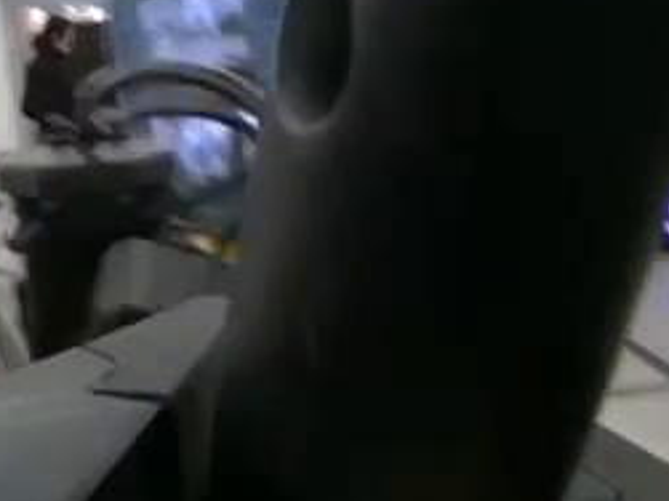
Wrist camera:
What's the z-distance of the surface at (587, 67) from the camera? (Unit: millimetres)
~52 millimeters
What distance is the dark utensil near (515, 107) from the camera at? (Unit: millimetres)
~53 millimeters
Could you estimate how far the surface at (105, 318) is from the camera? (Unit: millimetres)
~294 millimeters
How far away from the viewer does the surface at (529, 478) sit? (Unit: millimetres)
~65 millimeters
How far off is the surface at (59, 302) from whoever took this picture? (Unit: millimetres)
~310 millimeters
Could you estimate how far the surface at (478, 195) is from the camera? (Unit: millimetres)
~56 millimeters
